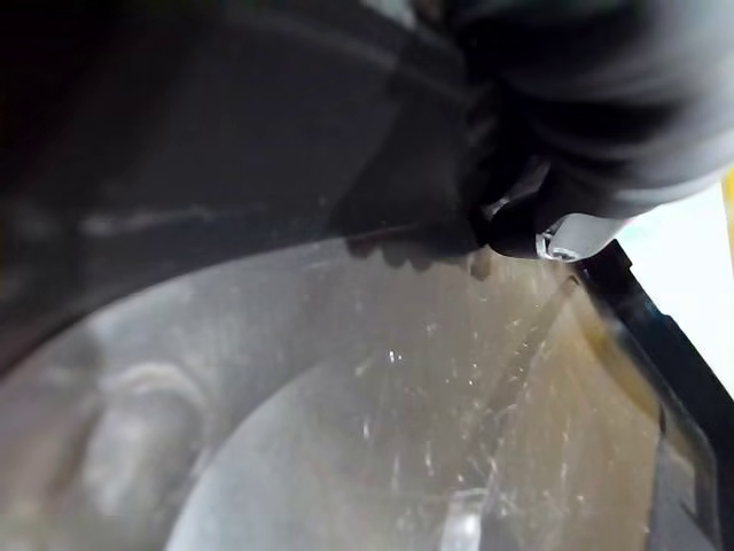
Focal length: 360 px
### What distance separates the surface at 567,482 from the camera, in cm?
about 10.2 cm

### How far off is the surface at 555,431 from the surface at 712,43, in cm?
about 9.6 cm

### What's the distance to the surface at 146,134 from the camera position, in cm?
about 6.1 cm

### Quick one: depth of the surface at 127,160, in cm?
about 6.1 cm

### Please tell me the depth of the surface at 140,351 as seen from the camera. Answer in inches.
about 2.4 in

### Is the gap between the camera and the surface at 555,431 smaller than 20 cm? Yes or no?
yes

